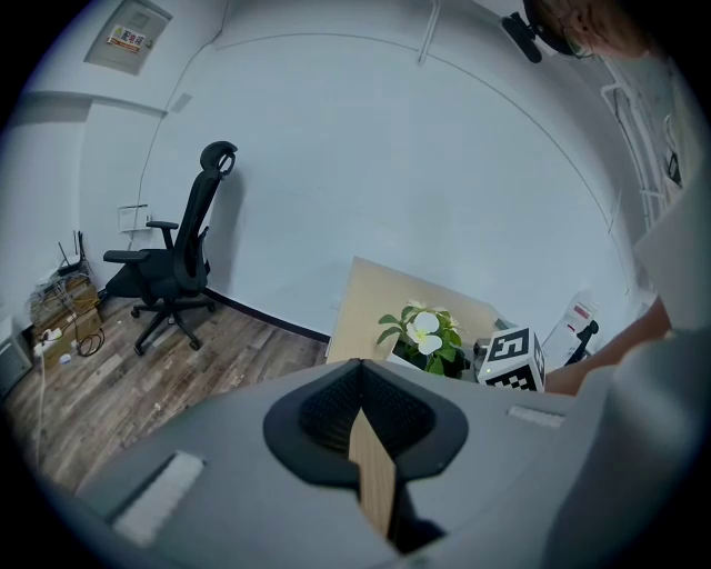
- nearer to lens (the white wall seen at column 389, row 167 / pixel column 431, row 269): the white wall seen at column 389, row 167
- pixel column 464, row 188 distance from lens: 75.8 cm
- pixel column 318, row 255 vs pixel column 363, row 270 farther: pixel column 318, row 255
- more distant of pixel column 463, row 336 / pixel column 340, row 278: pixel column 340, row 278
- distance from pixel column 431, row 269 to the white wall seen at column 389, row 167: 61.8 cm
- pixel column 343, row 237 depth (from camera): 92.1 cm
